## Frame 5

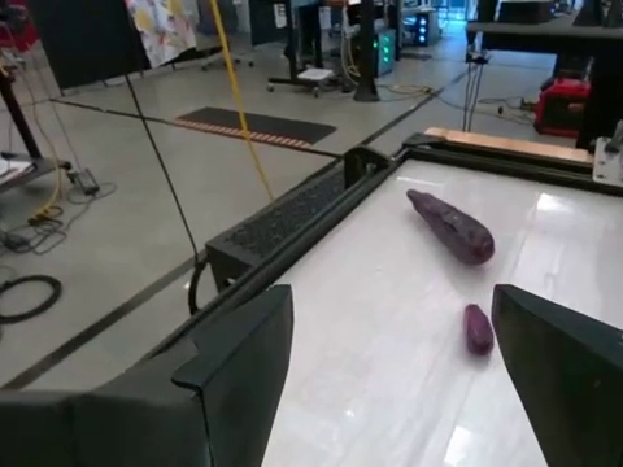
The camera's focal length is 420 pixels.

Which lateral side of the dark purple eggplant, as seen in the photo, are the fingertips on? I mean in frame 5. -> left
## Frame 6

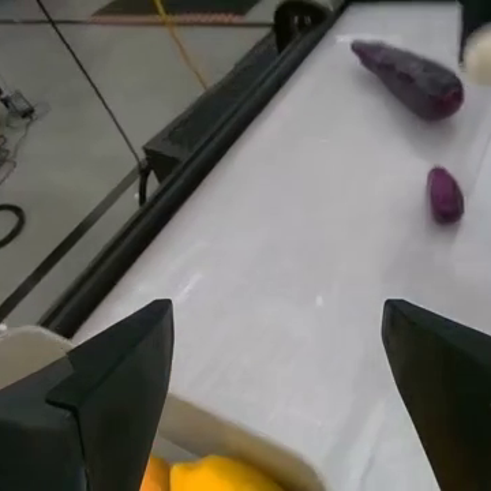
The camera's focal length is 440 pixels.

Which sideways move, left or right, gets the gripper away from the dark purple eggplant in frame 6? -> left
